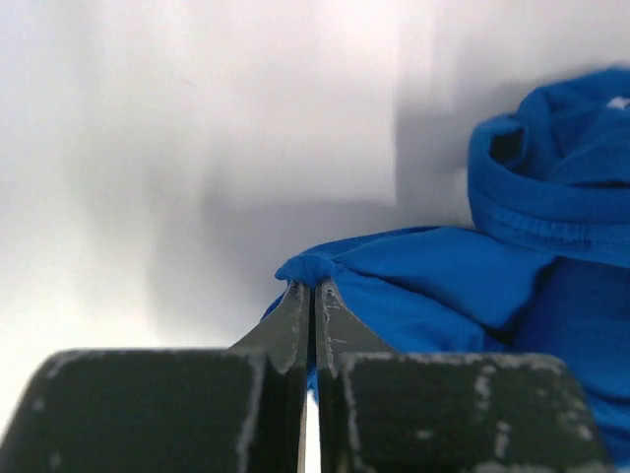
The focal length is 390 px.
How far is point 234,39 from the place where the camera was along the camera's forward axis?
18.7cm

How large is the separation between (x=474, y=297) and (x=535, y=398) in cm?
17.5

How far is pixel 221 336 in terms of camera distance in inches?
8.29

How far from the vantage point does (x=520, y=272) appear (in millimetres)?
190

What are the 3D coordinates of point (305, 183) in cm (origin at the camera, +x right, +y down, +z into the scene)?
(-0.5, -2.8, 20.7)

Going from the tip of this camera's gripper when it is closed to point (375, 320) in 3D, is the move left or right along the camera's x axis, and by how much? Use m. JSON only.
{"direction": "right", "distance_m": 0.031}

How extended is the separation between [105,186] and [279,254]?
0.092 meters

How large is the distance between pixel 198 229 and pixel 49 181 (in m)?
0.071

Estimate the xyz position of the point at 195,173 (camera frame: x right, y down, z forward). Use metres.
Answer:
(-0.060, -0.031, 0.194)

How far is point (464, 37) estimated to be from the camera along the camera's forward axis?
21.1 cm

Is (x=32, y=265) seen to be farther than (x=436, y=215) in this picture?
No

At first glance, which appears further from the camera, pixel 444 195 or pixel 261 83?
pixel 444 195

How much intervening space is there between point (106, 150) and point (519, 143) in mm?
204

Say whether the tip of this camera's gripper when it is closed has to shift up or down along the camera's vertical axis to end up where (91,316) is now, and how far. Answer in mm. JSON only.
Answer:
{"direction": "down", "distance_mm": 23}

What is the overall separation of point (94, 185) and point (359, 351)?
6.46 inches

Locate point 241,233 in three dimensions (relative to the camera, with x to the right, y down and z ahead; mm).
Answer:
(-39, -2, 204)

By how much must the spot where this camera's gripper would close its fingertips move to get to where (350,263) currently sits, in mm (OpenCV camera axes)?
(19, -5, 30)

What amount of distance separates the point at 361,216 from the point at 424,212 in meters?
0.040

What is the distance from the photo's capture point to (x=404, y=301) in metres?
0.186

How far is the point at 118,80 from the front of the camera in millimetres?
179

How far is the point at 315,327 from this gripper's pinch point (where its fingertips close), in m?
0.054

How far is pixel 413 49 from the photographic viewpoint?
207 mm

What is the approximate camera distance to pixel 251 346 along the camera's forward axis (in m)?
0.082

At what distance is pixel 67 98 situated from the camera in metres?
0.176

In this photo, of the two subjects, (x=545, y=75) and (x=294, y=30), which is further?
(x=545, y=75)
